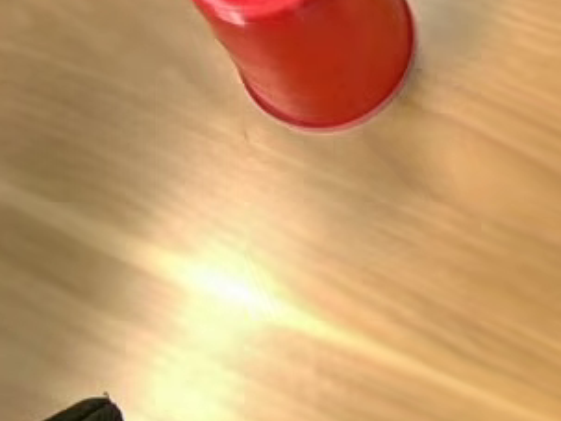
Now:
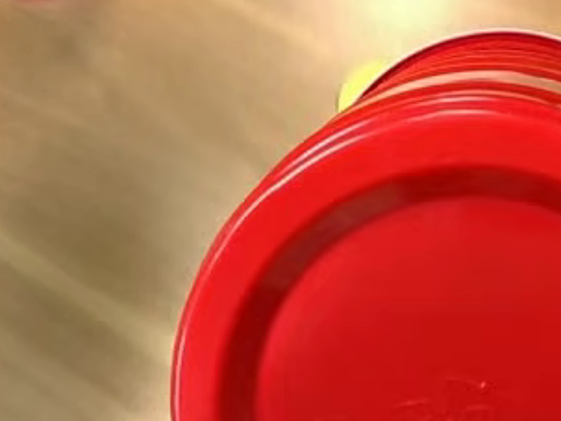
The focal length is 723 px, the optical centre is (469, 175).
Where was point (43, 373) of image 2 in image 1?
[8, 280]
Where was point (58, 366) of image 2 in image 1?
[21, 272]
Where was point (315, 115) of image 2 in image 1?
hidden
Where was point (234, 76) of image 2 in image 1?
out of view
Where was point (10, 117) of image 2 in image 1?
out of view
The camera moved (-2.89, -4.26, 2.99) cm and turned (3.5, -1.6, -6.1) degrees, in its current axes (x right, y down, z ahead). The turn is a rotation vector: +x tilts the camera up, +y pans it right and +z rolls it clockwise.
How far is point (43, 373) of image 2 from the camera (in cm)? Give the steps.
Same point in image 1: (8, 280)
Lens distortion: too large to triangulate
Estimated depth ≈ 33.7 cm
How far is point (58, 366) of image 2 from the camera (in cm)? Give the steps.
Same point in image 1: (21, 272)
Lens distortion: too large to triangulate
Estimated depth ≈ 33.8 cm
